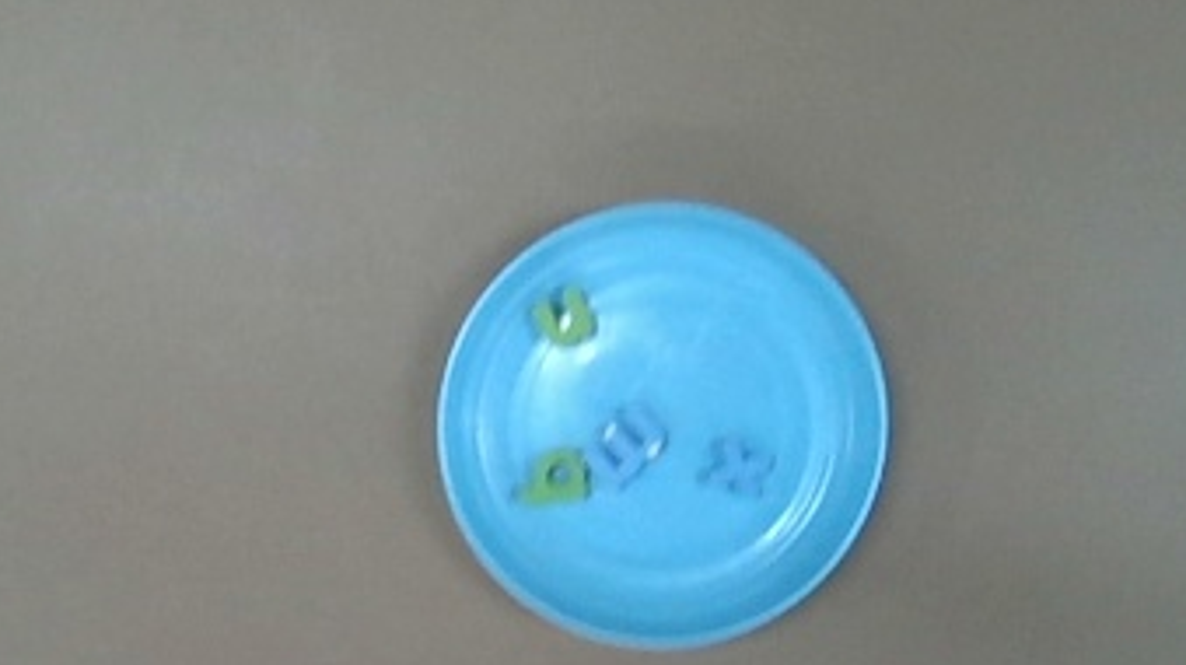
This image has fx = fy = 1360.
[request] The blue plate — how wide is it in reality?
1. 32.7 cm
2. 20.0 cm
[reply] 2
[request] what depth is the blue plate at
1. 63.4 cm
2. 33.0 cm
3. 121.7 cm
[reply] 1
